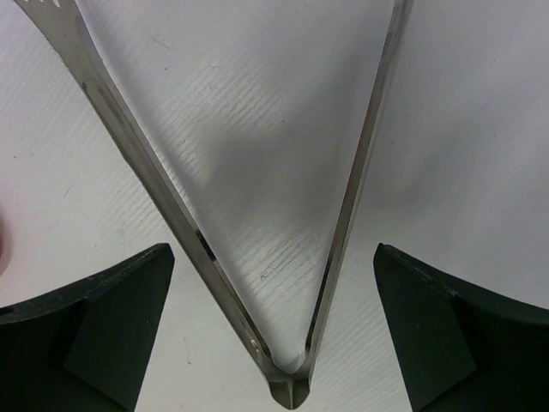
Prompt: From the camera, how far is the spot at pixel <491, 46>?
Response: About 14.5 cm from the camera.

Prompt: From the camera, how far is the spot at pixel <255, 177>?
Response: About 16.6 cm from the camera.

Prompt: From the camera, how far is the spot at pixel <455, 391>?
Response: About 8.3 cm from the camera.

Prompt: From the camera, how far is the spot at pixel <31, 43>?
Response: About 14.9 cm from the camera.

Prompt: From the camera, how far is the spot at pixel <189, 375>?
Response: About 20.5 cm from the camera.

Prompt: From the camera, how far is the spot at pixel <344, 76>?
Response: About 15.0 cm from the camera.

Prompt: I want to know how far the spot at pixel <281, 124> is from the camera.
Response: It's 15.7 cm away.

